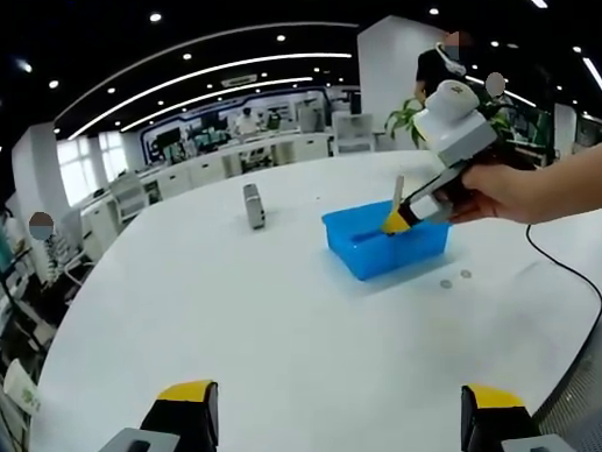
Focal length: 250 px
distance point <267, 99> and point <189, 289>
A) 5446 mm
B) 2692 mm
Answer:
A)
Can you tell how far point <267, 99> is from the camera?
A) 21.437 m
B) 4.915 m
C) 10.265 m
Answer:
B)
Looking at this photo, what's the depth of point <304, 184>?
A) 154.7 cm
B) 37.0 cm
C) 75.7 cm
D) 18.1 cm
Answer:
C)
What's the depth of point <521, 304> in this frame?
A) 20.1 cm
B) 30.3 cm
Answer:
A)
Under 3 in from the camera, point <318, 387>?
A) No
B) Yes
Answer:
A)
